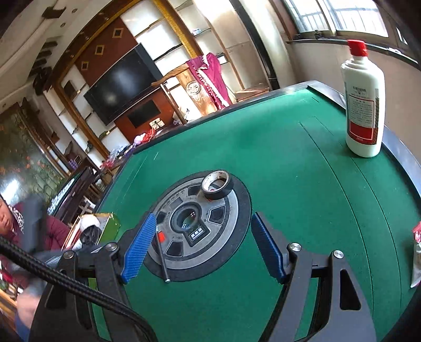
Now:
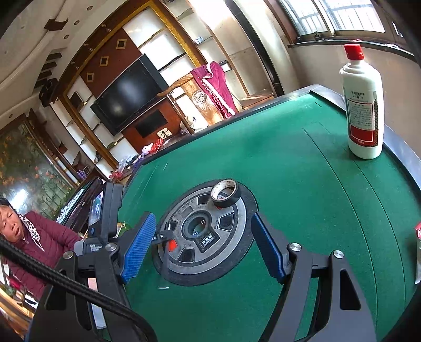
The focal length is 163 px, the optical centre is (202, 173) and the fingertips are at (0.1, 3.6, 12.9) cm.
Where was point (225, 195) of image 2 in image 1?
[217, 186]
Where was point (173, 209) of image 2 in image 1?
[162, 199]
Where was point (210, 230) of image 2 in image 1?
[200, 223]
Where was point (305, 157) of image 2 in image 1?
[300, 151]
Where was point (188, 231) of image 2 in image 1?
[177, 223]
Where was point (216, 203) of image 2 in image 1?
[207, 194]
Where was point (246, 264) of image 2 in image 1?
[237, 260]
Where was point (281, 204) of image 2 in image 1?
[275, 199]
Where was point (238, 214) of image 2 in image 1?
[230, 207]
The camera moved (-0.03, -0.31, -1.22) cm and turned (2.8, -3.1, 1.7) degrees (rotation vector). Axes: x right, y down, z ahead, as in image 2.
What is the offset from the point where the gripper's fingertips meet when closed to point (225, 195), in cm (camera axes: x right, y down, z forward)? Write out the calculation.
In image 1: (217, 186)
Lens distortion: small
Corrected for the turn = (217, 186) rotated by (-2.8, 3.1, -1.7) degrees = (227, 194)
Parallax in x = 227 − 225 = 2 px, too small to triangulate
Depth by eye ≈ 30.0 cm
Right of the camera ≈ 4.4 cm
Down from the camera ≈ 4.1 cm
Offset = (right, down, depth) − fingertips = (4.4, 4.1, 30.0) − (0.1, 3.6, 12.9) = (4.3, 0.5, 17.1) cm
Between the fingers? no
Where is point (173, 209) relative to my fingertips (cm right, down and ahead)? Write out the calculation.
In image 1: (162, 199)
Lens distortion: small
Corrected for the turn = (162, 199) rotated by (-2.8, 3.1, -1.7) degrees = (172, 208)
Parallax in x = 172 − 173 = -1 px, too small to triangulate
Depth by eye ≈ 36.8 cm
Right of the camera ≈ -6.6 cm
Down from the camera ≈ 8.3 cm
Offset = (right, down, depth) − fingertips = (-6.6, 8.3, 36.8) − (0.1, 3.6, 12.9) = (-6.7, 4.7, 23.9) cm
Between the fingers? no
